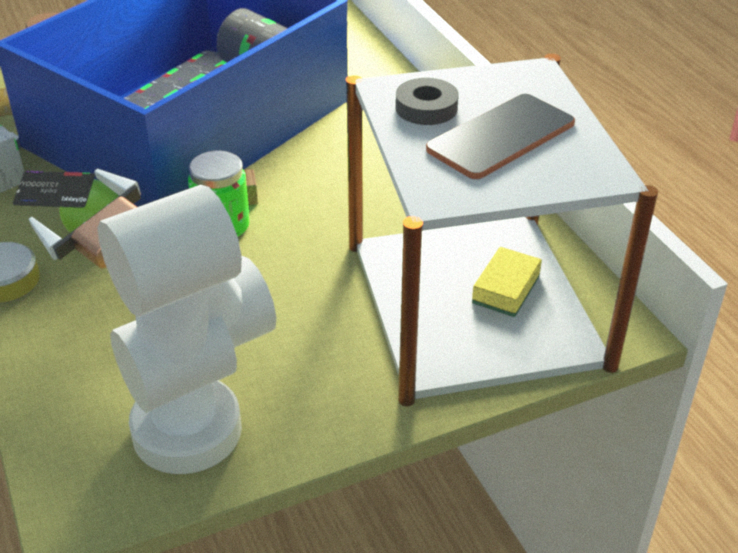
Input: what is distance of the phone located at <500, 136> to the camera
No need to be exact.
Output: Roughly 1.1 m
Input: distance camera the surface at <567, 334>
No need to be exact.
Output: Roughly 1.2 m
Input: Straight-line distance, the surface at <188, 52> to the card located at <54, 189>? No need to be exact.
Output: Roughly 0.6 m
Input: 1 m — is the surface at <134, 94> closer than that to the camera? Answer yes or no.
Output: No
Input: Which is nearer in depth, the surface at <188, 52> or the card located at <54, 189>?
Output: The card located at <54, 189>
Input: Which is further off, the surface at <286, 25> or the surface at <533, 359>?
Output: The surface at <286, 25>
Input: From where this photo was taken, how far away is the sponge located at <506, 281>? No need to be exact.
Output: Roughly 1.2 m
